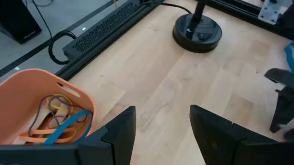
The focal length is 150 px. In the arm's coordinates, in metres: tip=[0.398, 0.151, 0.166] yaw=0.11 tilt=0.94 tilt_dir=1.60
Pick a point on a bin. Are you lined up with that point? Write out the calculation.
Bin: pixel (27, 91)
Where the gripper would land if it went straight down: (144, 150)
Error right in the image ≈ -0.194 m
Error up in the image ≈ 0.077 m
Image right, in the arm's axes = (cos(yaw), sin(yaw)) = (cos(0.11), sin(0.11)) = (0.994, 0.110)
Image up, in the arm's axes = (-sin(yaw), cos(yaw)) = (-0.110, 0.994)
Move = error right * image right + error up * image up = -0.194 * (0.994, 0.110) + 0.077 * (-0.110, 0.994) = (-0.201, 0.055) m
Goal = tip + move = (0.398, 0.151) + (-0.201, 0.055) = (0.197, 0.206) m
Length of the move = sqrt((-0.201)^2 + 0.055^2) = 0.208 m
Lined up (within 0.02 m)? 0.208 >= 0.02, so no
